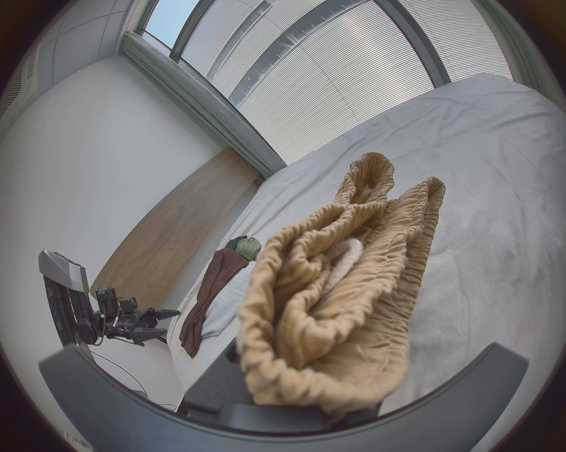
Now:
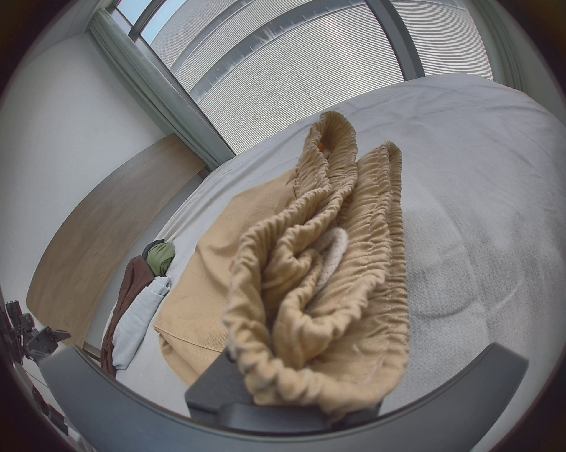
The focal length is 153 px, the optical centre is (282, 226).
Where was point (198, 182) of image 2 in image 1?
[254, 189]
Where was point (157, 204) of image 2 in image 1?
[223, 208]
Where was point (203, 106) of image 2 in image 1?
[254, 122]
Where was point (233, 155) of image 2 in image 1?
[285, 164]
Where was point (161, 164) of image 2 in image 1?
[223, 174]
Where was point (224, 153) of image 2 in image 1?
[276, 162]
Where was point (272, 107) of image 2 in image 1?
[317, 121]
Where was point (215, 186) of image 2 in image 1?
[280, 193]
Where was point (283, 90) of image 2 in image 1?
[326, 105]
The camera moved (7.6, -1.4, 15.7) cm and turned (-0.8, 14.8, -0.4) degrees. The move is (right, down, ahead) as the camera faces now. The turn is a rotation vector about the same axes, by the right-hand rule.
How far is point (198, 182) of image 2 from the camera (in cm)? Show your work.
Same point in image 1: (254, 189)
Lens distortion: too large to triangulate
Depth by eye ≈ 108.6 cm
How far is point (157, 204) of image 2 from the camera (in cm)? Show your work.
Same point in image 1: (223, 208)
Lens distortion: too large to triangulate
Depth by eye ≈ 78.2 cm
